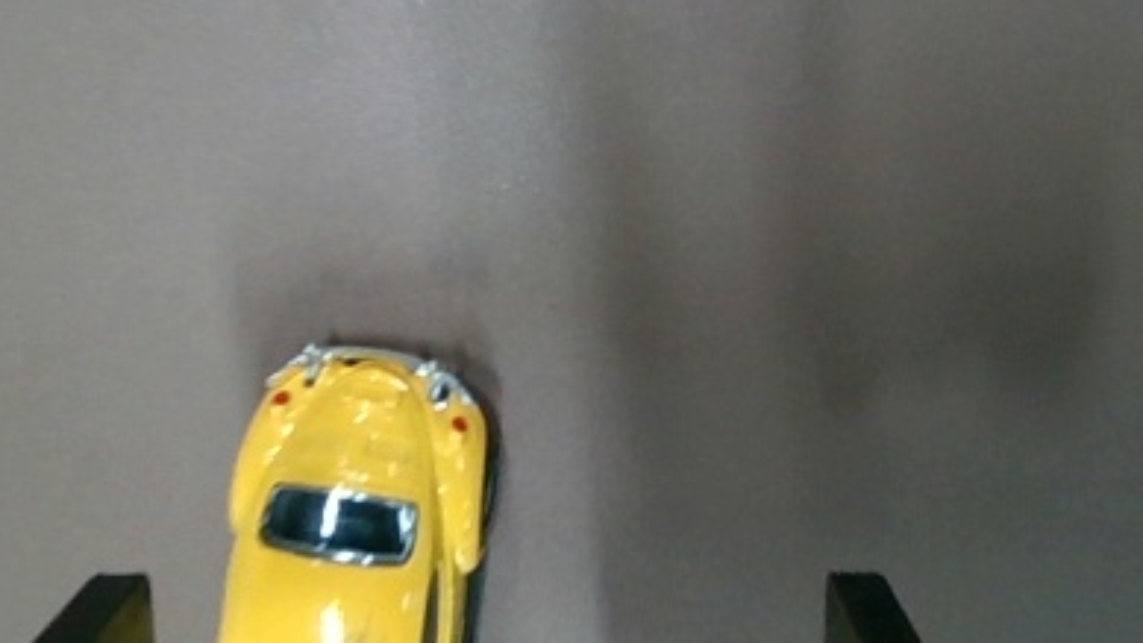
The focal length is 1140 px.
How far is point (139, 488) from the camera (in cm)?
22.6
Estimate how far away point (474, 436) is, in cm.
20.4
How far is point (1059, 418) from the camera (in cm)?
21.1
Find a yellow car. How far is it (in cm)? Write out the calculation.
Location: (362, 488)
Opposite edges: (226, 595), (469, 619)
Size in the image = sqrt((469 - 226)**2 + (619 - 595)**2) = 244 px
Real size ~ 4.3 cm
Depth = focal length * real size / size in the image = 1140 * 4.3 / 244 = 20.1 cm
